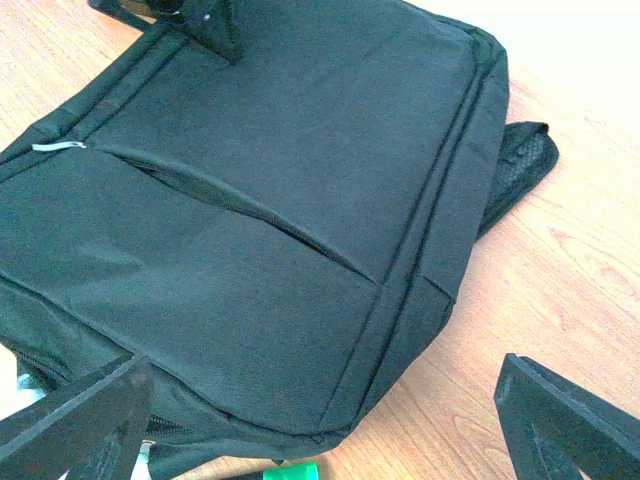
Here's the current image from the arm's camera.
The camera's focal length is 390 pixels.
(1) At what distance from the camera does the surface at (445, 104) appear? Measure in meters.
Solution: 0.317 meters
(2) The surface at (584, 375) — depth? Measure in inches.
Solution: 11.5 inches
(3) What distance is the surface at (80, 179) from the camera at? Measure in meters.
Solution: 0.260 meters
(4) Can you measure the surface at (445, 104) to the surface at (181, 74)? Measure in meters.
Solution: 0.217 meters
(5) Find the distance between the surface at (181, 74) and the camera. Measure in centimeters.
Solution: 31.9 centimeters
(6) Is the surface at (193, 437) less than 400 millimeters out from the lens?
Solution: Yes
